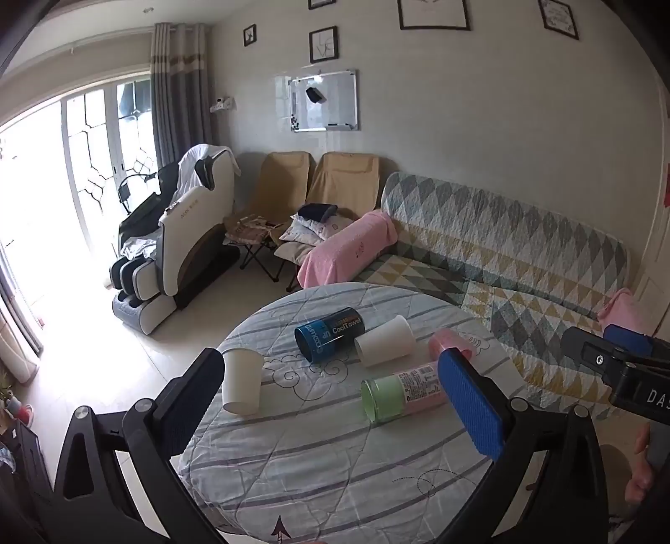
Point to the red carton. There isn't a red carton in this view.
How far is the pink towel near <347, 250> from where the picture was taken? About 44.3 in
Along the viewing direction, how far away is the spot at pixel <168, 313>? About 60.4 in
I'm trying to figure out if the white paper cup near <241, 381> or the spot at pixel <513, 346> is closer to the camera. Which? The white paper cup near <241, 381>
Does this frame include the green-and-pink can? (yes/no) Yes
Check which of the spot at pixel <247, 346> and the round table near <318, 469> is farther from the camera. The spot at pixel <247, 346>
